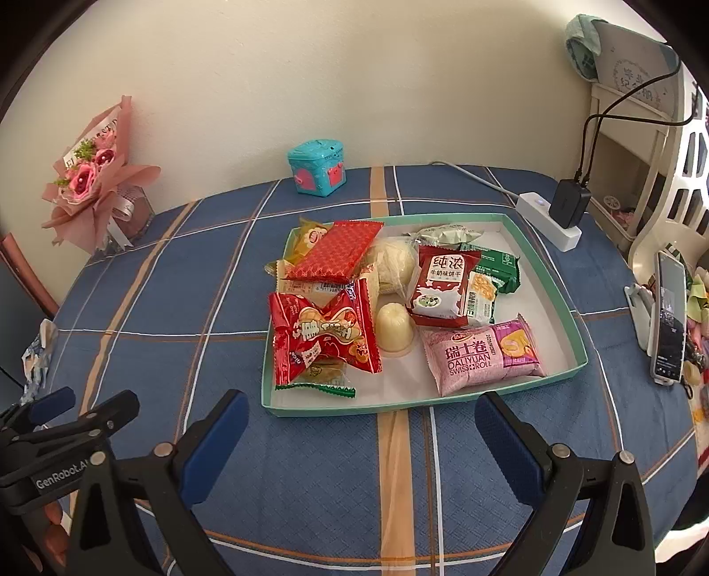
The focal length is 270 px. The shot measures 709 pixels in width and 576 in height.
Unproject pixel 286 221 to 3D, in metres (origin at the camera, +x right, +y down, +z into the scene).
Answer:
(-0.113, -0.141, 0.399)

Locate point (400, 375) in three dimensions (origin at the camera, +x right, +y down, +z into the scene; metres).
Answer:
(0.036, 0.056, 0.234)

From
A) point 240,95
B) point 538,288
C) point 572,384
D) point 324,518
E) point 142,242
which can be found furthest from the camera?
point 142,242

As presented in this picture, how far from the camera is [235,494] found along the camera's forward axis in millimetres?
176

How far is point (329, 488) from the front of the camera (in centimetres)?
18.0

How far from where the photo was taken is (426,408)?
0.213 m

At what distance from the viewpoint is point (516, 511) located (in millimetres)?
146

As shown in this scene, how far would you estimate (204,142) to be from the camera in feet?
1.409

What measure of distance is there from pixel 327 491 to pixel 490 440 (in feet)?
0.486

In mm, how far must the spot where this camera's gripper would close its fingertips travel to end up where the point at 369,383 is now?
107

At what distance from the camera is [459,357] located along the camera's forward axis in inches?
7.89

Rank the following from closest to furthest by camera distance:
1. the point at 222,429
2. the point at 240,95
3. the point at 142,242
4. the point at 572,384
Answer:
the point at 222,429
the point at 572,384
the point at 240,95
the point at 142,242

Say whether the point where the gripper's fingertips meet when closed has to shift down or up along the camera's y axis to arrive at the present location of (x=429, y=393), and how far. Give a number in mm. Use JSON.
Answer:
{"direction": "down", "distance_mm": 33}

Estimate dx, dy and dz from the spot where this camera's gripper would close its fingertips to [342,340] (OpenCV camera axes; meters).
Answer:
(-0.013, -0.015, 0.069)

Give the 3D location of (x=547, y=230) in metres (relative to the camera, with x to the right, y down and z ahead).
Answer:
(0.282, -0.122, 0.326)

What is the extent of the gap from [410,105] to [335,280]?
41.8cm

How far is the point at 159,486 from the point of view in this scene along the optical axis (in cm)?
4.6

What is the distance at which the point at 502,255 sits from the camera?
0.272 meters

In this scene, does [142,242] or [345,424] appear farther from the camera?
[142,242]

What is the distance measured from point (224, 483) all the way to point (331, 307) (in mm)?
184

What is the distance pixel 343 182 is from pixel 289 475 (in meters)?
0.461

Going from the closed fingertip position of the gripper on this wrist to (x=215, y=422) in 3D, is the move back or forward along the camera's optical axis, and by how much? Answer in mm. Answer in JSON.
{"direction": "back", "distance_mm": 51}

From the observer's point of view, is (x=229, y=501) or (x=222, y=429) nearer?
(x=222, y=429)

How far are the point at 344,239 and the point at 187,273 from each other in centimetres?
26.9

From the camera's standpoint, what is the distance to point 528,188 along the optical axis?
1.393ft

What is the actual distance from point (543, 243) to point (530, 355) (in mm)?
225
